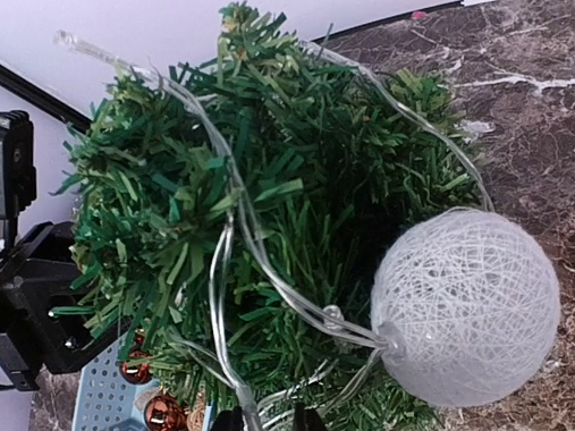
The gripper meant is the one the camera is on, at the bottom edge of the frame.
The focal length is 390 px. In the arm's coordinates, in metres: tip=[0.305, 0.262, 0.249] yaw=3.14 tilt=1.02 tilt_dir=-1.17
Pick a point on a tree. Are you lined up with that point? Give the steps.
Tree: pixel (163, 183)
Where the gripper would land, going straight down: (267, 425)
Error right in the image ≈ 0.002 m
Error up in the image ≈ 0.051 m
Image right, in the arm's axes = (cos(yaw), sin(yaw)) = (cos(3.14), sin(3.14)) = (-1.000, 0.002)
Image up, in the arm's axes = (-sin(yaw), cos(yaw)) = (-0.002, -1.000)
Move = error right × image right + error up × image up = 0.002 × (-1.000, 0.002) + 0.051 × (-0.002, -1.000) = (-0.002, -0.051) m
New position = tip + move = (0.305, 0.262) + (-0.002, -0.051) = (0.303, 0.211) m
Distance to move = √((-0.002)² + (-0.051)²) = 0.051 m
Lined up (within 0.02 m)? 0.051 ≥ 0.02, so no
